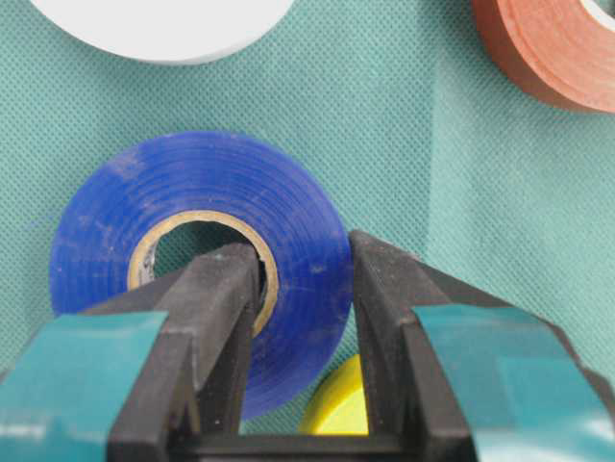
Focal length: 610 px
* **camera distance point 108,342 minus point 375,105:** -9 cm
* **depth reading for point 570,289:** 18 cm
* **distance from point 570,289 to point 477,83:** 7 cm
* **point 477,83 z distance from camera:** 17 cm
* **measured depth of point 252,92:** 17 cm
